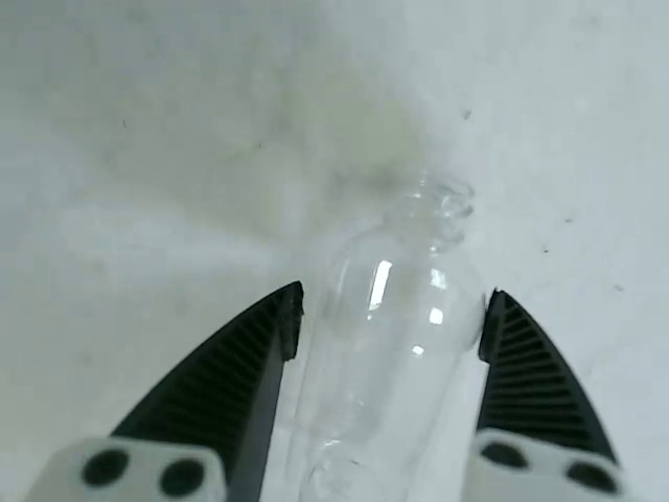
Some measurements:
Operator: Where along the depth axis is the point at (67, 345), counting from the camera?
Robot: Maybe 15.9cm.
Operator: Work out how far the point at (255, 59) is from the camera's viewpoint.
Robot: 12.7cm from the camera.
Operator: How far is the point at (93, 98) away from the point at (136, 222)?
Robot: It's about 3.6cm.
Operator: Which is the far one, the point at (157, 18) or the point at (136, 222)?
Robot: The point at (136, 222).
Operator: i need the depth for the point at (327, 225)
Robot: I'd estimate 14.5cm.
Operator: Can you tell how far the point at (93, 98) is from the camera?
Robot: Somewhere near 13.1cm.
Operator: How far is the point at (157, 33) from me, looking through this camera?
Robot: It's 12.5cm away.
